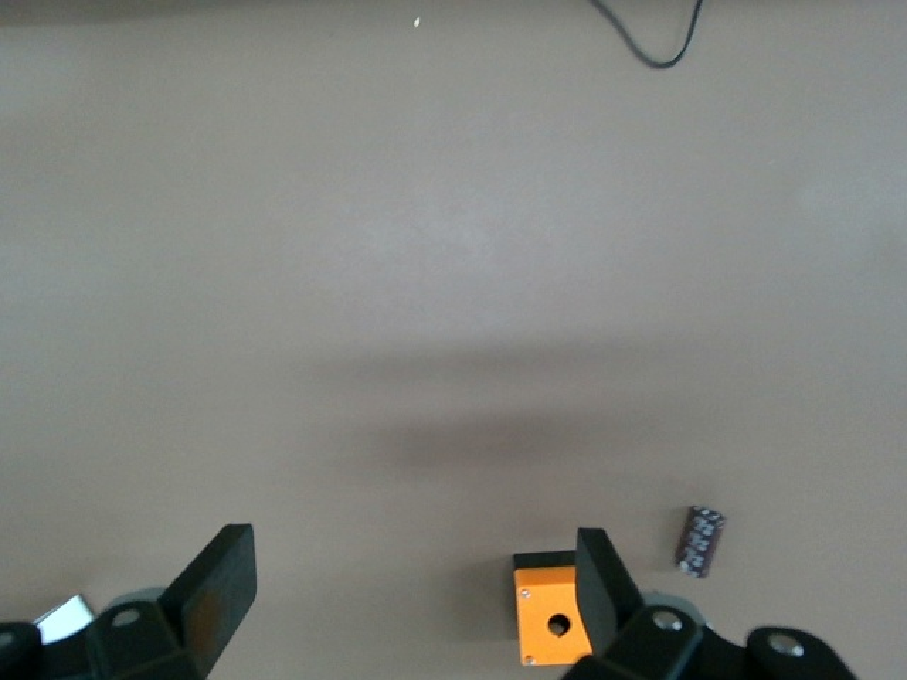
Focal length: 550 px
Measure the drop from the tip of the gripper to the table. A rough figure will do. 37 centimeters.
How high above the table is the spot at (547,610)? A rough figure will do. 6 centimeters.
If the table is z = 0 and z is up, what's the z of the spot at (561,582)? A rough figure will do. 6 centimeters.
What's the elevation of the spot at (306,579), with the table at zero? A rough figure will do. 0 centimeters.
